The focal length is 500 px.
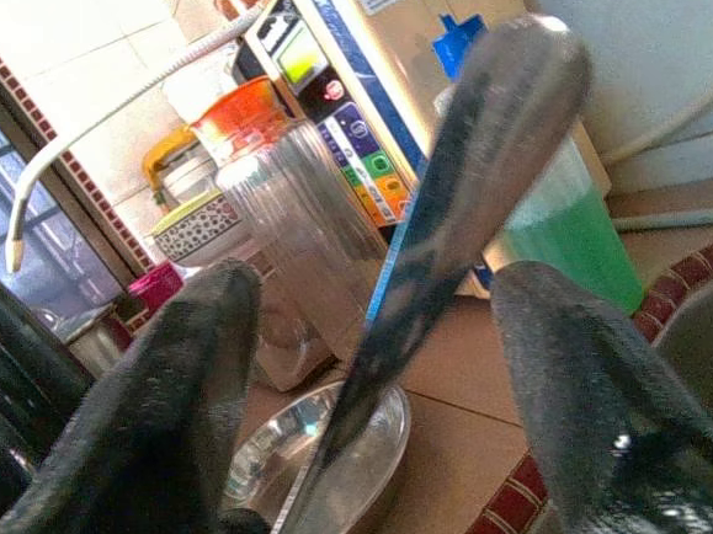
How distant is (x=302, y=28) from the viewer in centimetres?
34.1

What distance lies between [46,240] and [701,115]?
1.004 m

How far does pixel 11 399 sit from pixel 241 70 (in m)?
0.338

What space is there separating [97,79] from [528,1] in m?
0.748

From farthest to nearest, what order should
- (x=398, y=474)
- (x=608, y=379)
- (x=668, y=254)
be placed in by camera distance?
(x=668, y=254) > (x=398, y=474) > (x=608, y=379)

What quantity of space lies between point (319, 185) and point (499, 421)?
8.66 inches

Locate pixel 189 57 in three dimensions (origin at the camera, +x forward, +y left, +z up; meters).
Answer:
(0.432, 0.150, 0.188)

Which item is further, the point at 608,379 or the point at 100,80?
the point at 100,80

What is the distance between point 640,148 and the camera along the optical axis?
15.54 inches

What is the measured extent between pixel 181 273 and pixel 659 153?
0.436 metres

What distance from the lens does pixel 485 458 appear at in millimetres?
271

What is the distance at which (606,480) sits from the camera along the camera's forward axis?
0.063 meters

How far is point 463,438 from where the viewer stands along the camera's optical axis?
29.2 cm

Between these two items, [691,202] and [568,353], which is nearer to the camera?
[568,353]

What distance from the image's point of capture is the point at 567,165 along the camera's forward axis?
27.4cm

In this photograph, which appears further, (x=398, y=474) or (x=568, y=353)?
(x=398, y=474)

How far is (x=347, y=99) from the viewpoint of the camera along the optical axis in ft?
1.154

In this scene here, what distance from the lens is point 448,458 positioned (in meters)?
0.285

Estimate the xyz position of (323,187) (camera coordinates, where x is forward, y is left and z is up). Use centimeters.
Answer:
(39.8, 2.7, 6.5)

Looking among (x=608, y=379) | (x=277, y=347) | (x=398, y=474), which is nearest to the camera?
(x=608, y=379)

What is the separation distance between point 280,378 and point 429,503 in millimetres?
222

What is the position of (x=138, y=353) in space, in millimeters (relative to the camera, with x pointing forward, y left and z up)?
(66, 29, -12)

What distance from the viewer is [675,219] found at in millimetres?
346
